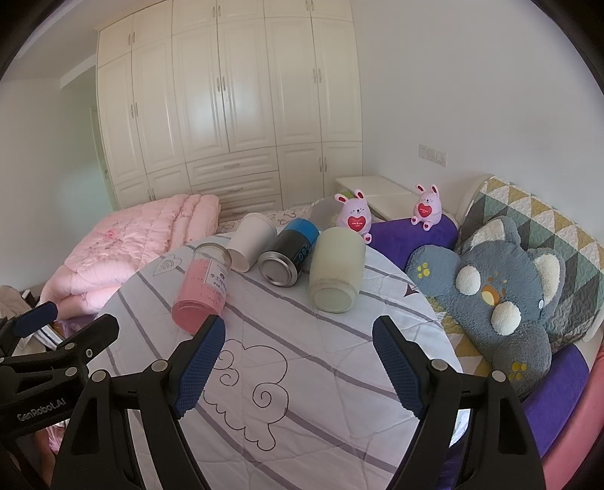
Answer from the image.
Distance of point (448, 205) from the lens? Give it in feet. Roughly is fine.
About 4ft.
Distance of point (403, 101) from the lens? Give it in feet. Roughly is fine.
About 4ft.
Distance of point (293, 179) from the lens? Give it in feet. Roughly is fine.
About 7ft.
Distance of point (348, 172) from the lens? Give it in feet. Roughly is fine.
About 7ft.
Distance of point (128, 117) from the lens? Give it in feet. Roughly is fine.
About 4ft.
